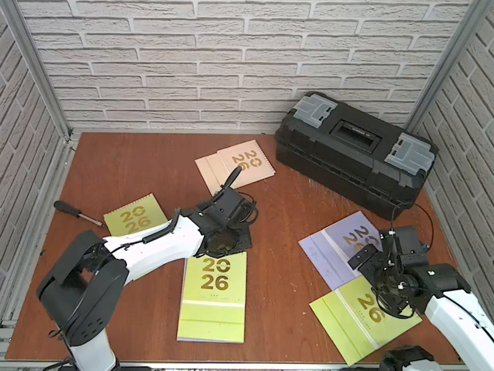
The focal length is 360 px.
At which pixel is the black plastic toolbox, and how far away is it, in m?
(377, 165), 0.928 m
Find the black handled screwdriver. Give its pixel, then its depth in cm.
(63, 205), 102.4 cm
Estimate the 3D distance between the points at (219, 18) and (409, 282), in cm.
76.8
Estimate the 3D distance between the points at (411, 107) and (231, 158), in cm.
62.6
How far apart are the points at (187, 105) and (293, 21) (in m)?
0.43
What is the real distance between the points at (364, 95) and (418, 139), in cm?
26.4
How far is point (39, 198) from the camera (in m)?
1.11
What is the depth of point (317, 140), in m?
0.99
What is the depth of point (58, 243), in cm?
96.5
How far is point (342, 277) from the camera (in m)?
0.90
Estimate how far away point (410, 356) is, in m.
0.67
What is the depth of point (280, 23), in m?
0.98
